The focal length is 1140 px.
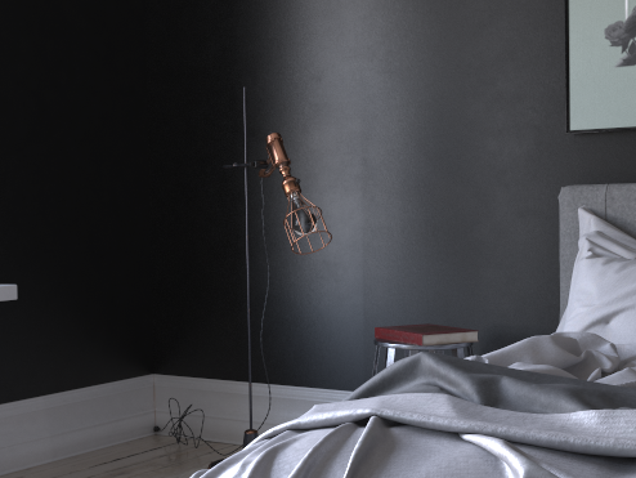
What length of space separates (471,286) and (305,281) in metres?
0.88

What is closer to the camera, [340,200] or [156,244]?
[340,200]

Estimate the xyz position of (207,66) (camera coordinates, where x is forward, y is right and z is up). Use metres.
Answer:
(6.02, -0.58, 0.91)

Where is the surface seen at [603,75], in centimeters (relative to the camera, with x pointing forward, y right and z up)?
(493, 118, 68)

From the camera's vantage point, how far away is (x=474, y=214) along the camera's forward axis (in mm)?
5288

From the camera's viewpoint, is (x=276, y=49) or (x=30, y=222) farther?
(x=276, y=49)

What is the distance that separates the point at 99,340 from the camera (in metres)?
5.88

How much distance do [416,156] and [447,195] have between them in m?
0.24

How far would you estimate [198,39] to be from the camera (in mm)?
6039

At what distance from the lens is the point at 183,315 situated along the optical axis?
20.2 feet

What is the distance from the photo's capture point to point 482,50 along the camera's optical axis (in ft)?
17.2

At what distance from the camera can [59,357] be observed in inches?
221

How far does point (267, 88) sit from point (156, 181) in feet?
2.82

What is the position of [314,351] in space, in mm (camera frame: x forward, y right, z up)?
(5735, -19, -560)

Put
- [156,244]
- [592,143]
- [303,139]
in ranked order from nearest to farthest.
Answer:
[592,143], [303,139], [156,244]

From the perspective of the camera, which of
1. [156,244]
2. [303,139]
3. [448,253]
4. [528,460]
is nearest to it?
[528,460]

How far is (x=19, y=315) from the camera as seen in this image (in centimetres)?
538

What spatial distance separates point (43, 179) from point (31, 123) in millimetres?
284

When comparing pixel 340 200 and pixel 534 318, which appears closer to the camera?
pixel 534 318

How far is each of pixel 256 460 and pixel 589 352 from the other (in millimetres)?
1289

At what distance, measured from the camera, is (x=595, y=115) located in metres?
4.95

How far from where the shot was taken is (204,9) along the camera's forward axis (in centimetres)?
602

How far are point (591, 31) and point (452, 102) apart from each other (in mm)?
693
